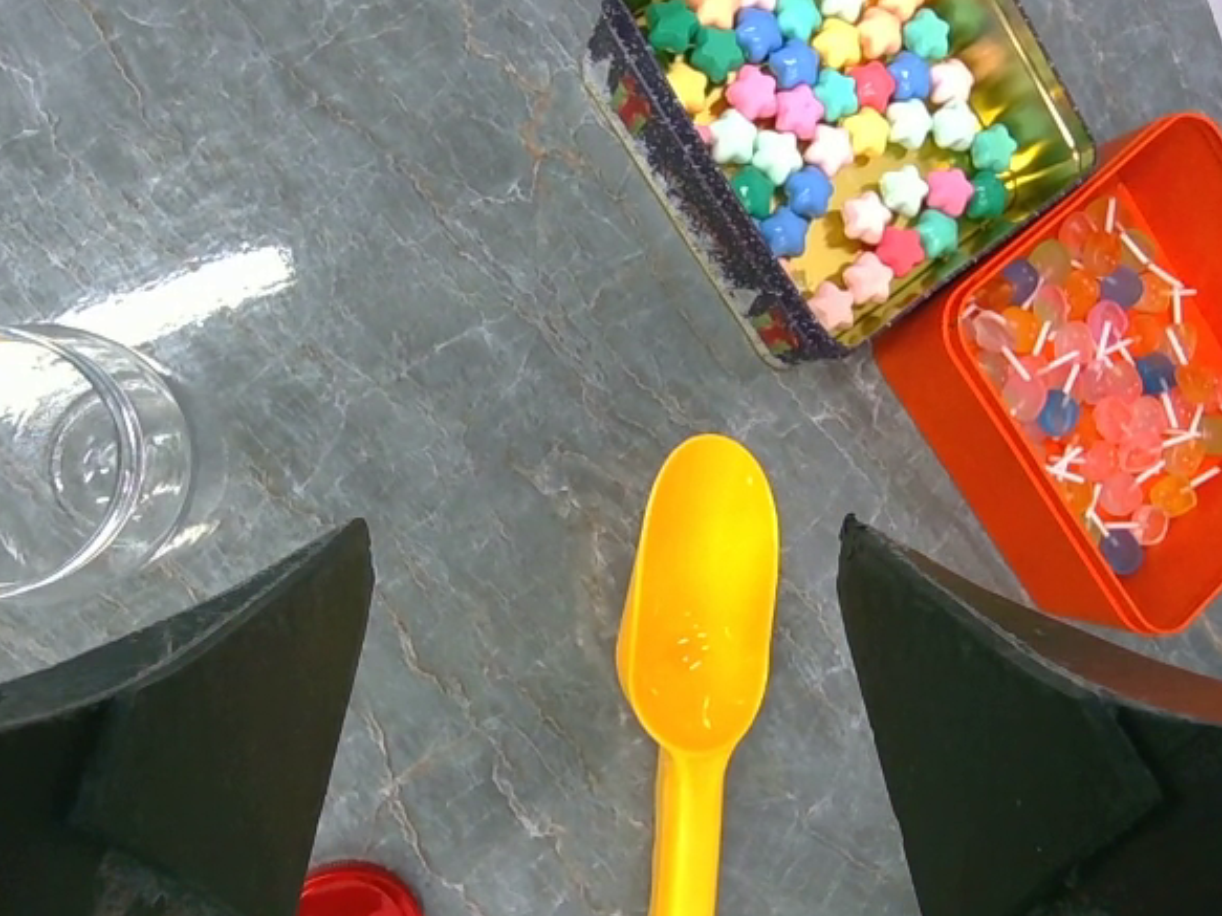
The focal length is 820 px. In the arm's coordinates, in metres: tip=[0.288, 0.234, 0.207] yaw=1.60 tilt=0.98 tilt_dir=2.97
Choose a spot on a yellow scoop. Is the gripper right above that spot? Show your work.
Yellow scoop: pixel (694, 640)
Spot straight below the gripper: (472, 525)
Error right in the picture ~ 0.089 m
Error up in the picture ~ -0.049 m
Picture right, in the arm's axes = (cos(yaw), sin(yaw)) = (cos(1.60), sin(1.60)) = (-0.029, 1.000)
Picture up, in the arm's axes = (-sin(yaw), cos(yaw)) = (-1.000, -0.029)
Move = error right * picture right + error up * picture up = 0.089 * (-0.029, 1.000) + (-0.049) * (-1.000, -0.029) = (0.046, 0.090) m
Goal = tip + move = (0.288, 0.234) + (0.046, 0.090) = (0.334, 0.324) m
Distance to move = sqrt(0.046**2 + 0.090**2) = 0.101 m
Lined up (within 0.02 m)? 0.101 >= 0.02, so no
